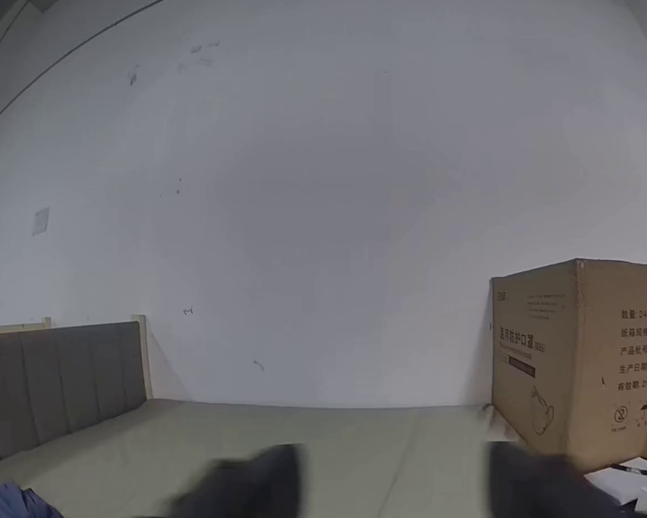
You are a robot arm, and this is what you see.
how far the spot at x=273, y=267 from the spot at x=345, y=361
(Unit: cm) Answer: Somewhere around 47.0 cm.
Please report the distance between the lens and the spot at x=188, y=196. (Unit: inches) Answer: Somewhere near 55.6 in.
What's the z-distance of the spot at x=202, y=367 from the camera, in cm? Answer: 128.8 cm from the camera.
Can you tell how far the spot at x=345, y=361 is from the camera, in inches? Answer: The spot at x=345, y=361 sits about 46.0 in away.
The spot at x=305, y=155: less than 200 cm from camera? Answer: Yes
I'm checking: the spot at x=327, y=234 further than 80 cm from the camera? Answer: Yes
